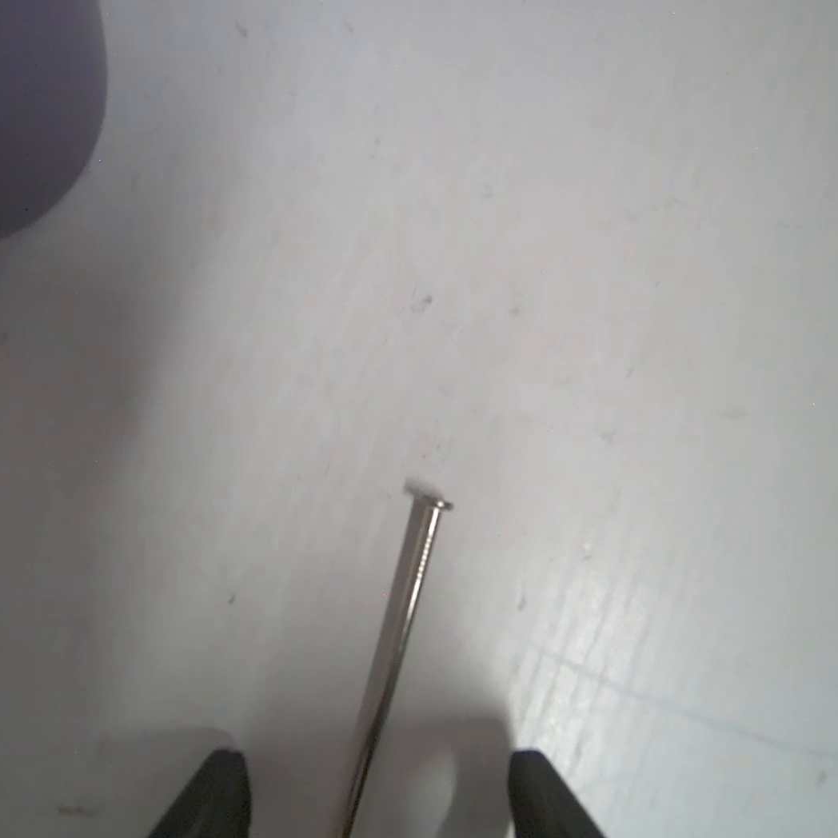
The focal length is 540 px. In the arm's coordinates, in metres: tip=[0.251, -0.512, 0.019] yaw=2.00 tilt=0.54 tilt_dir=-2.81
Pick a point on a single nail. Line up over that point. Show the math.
Single nail: pixel (394, 648)
Spot straight below the gripper: (385, 765)
Error right in the picture ≈ 0.002 m
Error up in the picture ≈ 0.020 m
Picture right, in the arm's axes = (cos(yaw), sin(yaw)) = (cos(2.00), sin(2.00)) = (-0.416, 0.909)
Picture up, in the arm's axes = (-sin(yaw), cos(yaw)) = (-0.909, -0.416)
Move = error right · picture right + error up · picture up = 0.002 · (-0.416, 0.909) + 0.020 · (-0.909, -0.416) = (-0.019, -0.007) m
Target = tip + move = (0.251, -0.512) + (-0.019, -0.007) = (0.232, -0.519) m
Distance to move = √((-0.019)² + (-0.007)²) = 0.02025 m
Lined up before moving (within 0.02 m)? 0.02025 ≥ 0.02, so no
